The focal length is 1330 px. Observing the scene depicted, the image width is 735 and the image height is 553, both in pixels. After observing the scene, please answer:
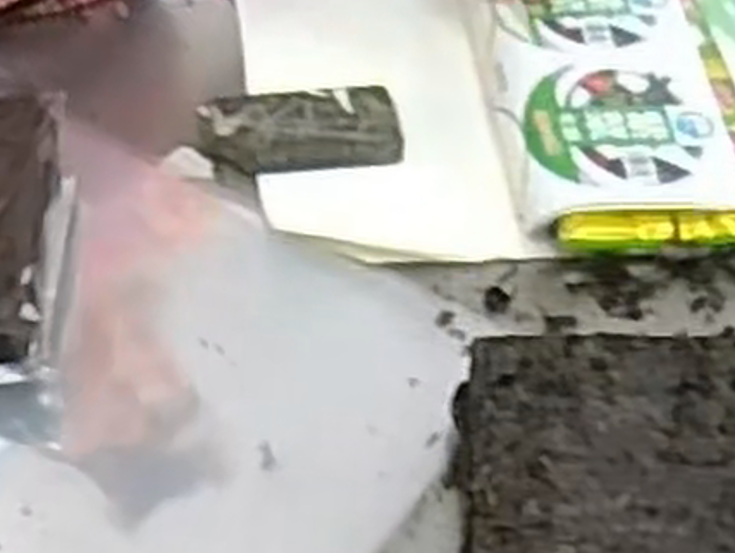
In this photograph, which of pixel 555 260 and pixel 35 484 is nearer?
pixel 35 484

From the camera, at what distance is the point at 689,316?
871 millimetres

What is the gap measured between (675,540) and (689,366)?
0.105m

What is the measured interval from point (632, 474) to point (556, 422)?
0.166 ft

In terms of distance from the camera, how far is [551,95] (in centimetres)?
94.1

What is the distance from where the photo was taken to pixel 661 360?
736 millimetres

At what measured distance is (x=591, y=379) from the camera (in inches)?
28.88

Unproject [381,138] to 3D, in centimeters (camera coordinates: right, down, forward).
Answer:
(1.0, -9.7, 95.7)

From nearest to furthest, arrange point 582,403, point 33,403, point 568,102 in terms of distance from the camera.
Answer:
point 582,403
point 33,403
point 568,102

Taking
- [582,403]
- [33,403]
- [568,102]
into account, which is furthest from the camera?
[568,102]

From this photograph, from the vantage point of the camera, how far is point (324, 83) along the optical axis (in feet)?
3.325

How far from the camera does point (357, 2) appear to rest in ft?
3.539

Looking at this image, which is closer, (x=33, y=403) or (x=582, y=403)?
(x=582, y=403)

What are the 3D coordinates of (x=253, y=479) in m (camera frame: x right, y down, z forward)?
(-0.067, 0.121, 0.785)

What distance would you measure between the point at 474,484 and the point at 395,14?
0.468 meters

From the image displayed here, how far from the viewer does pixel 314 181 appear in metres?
0.942

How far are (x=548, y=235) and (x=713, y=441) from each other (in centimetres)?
23.1

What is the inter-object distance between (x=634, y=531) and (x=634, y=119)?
1.144 ft

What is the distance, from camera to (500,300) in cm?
87.7

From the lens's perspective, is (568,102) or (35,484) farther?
(568,102)

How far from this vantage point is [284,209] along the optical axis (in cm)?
92.9

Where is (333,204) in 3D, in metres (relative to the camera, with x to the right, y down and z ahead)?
(-0.024, -0.049, 0.929)

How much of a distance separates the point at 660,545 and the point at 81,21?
2.136 feet
